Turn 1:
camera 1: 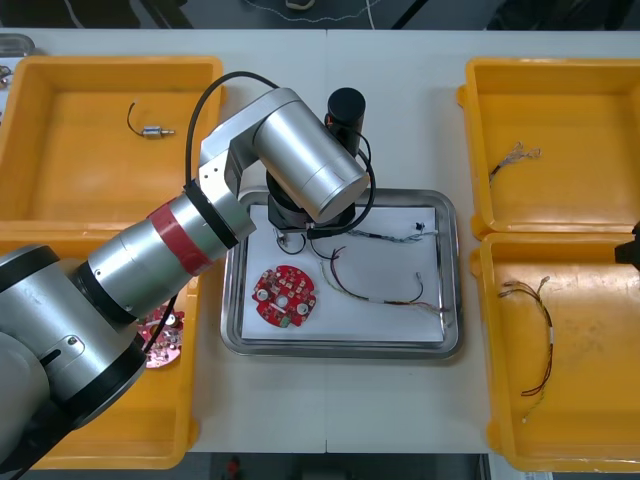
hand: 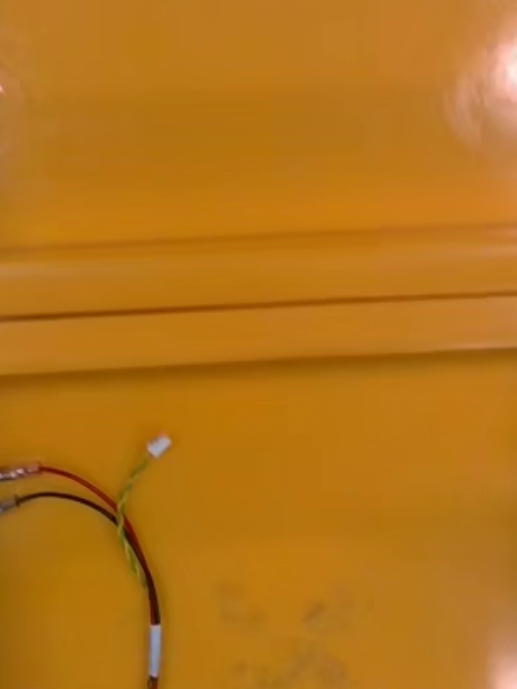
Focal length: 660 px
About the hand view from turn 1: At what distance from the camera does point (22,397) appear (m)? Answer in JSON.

{"estimate_m": 0.246}

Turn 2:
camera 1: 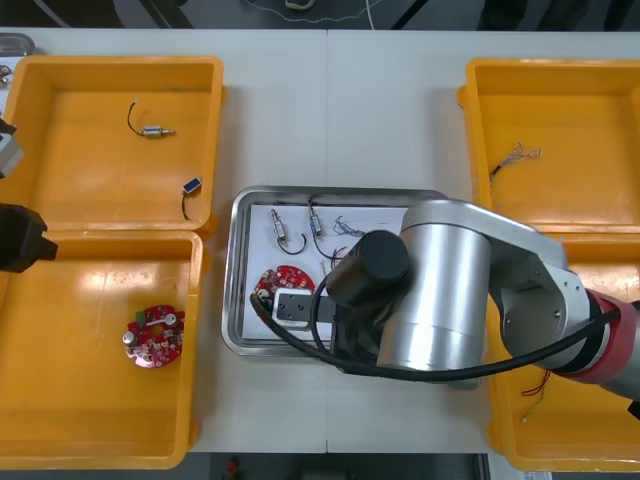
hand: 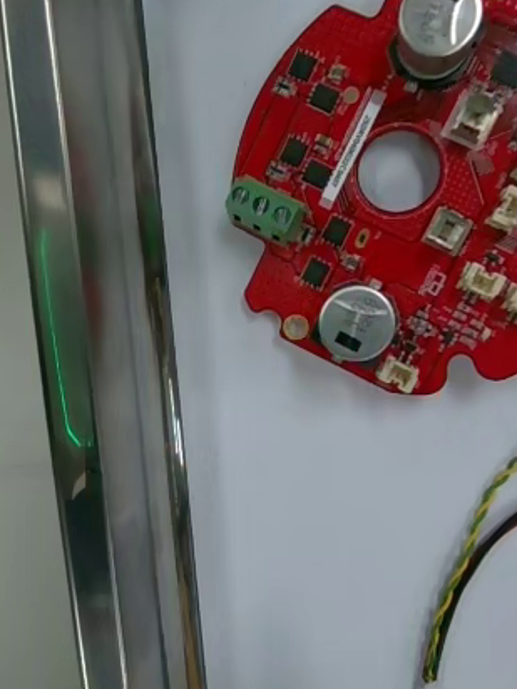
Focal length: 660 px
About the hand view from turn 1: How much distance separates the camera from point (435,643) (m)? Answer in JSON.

{"estimate_m": 0.268}

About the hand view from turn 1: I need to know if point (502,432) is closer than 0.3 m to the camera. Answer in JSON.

{"estimate": true}

